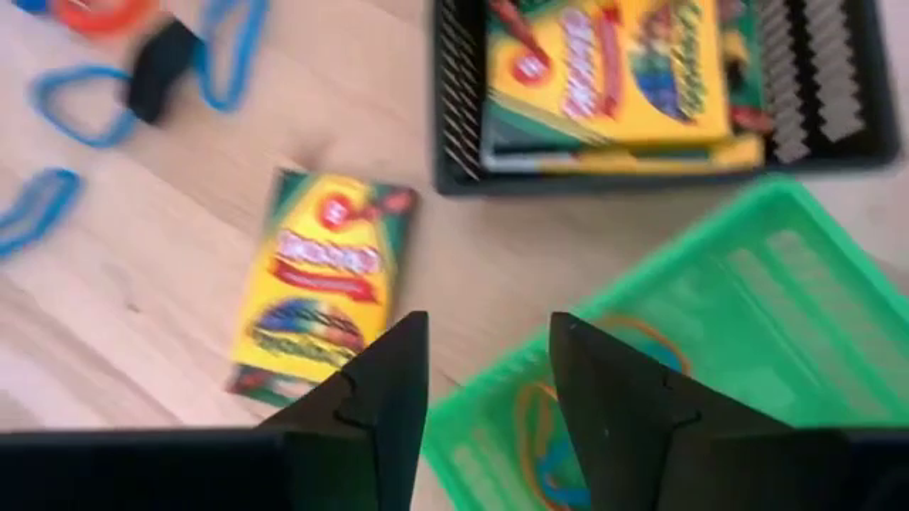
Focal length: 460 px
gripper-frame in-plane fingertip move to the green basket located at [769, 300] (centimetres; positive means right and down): (12.3, 3.1)
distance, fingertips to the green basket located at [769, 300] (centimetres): 14.9
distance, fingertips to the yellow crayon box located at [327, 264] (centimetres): 12.9
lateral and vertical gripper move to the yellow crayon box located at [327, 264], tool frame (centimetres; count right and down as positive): (-7.0, 2.6)
